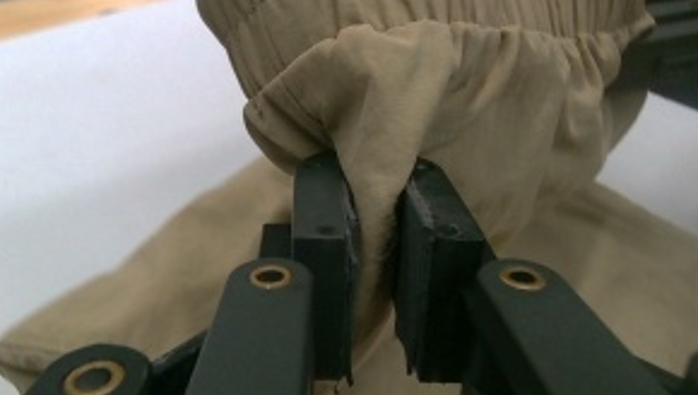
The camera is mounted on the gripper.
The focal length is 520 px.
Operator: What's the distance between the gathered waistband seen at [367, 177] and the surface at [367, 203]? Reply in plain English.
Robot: In the real scene, the gathered waistband seen at [367, 177] and the surface at [367, 203] are separated by 0.2 in, point to point.
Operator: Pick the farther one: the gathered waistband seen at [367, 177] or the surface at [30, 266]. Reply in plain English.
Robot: Of the gathered waistband seen at [367, 177] and the surface at [30, 266], the more distant from the viewpoint is the surface at [30, 266].
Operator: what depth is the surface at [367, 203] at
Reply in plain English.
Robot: The depth of the surface at [367, 203] is 3.7 in.
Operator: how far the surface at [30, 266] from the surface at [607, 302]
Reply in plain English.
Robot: The estimated distance from the surface at [607, 302] to the surface at [30, 266] is 10.0 in.
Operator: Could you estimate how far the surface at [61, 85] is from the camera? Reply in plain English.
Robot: The camera sees the surface at [61, 85] at a depth of 12.2 in.
